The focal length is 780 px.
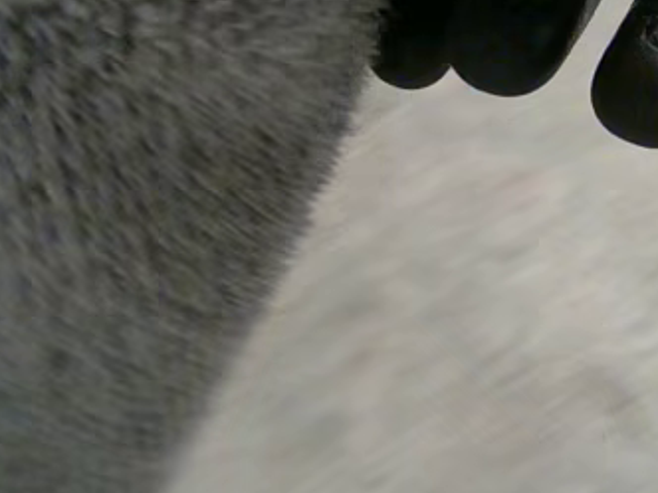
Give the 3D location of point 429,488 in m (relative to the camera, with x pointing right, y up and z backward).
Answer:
(0.066, -0.154, -0.520)

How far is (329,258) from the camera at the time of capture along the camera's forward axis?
1.852 feet

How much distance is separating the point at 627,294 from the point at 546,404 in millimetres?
101

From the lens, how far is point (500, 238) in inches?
22.31

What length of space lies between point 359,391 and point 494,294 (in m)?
0.12

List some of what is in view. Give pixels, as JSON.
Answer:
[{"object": "towel", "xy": [16, 240]}]

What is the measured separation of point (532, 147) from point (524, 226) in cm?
6.5

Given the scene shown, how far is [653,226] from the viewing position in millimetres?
568

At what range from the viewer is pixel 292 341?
547 millimetres

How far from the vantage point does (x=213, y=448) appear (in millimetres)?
528

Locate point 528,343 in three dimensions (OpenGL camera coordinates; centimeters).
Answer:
(13.9, -6.7, -54.4)

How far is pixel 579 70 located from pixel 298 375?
327 mm

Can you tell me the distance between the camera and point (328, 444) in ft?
1.73

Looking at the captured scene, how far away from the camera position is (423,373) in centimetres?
54.1

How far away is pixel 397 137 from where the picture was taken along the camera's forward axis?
0.59 m
